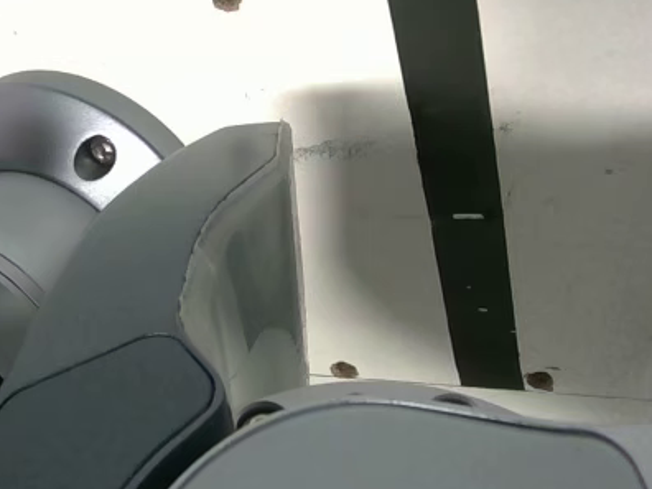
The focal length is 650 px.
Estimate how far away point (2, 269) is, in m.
0.161
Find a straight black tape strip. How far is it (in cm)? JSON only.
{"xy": [447, 139], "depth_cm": 16.6}
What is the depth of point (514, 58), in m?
0.149
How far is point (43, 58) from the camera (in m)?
0.193
